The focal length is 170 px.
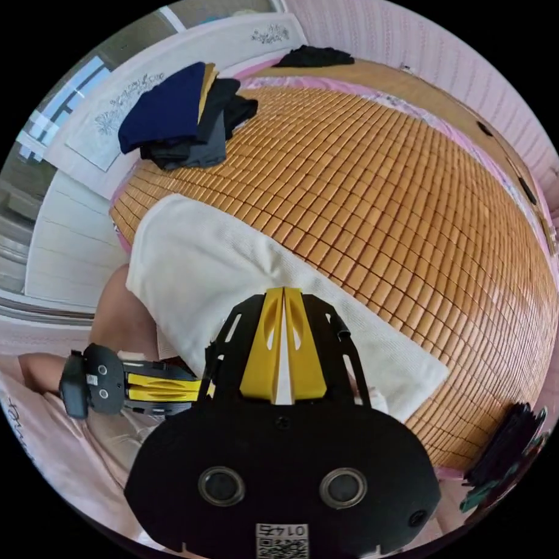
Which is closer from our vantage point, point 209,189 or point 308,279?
point 308,279

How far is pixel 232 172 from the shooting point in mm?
330

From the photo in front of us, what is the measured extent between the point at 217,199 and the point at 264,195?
0.104m

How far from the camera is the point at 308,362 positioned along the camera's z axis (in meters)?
0.067

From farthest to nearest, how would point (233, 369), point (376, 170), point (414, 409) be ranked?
1. point (376, 170)
2. point (414, 409)
3. point (233, 369)

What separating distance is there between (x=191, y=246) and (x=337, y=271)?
0.270 m

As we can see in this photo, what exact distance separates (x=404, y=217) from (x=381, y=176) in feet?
0.316

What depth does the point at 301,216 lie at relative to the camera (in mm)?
281

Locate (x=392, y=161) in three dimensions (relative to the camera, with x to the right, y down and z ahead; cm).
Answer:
(23.9, -25.6, 26.4)

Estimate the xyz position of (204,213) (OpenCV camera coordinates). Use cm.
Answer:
(-14.7, -13.0, 30.2)

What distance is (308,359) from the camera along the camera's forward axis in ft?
0.224

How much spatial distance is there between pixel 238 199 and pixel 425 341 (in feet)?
1.388

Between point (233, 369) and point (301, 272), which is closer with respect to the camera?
point (233, 369)

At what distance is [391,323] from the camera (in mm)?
221

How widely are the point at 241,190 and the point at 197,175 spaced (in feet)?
0.507

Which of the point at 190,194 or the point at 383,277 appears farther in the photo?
the point at 190,194

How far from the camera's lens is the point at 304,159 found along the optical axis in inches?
11.86

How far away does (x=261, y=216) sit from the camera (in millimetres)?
295

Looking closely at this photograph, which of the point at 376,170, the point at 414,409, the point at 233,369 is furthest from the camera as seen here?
the point at 376,170

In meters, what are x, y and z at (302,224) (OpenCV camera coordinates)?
(0.039, -0.092, 0.278)

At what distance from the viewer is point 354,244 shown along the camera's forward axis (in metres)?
0.255

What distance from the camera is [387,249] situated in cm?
24.3

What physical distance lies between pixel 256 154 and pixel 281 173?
95mm
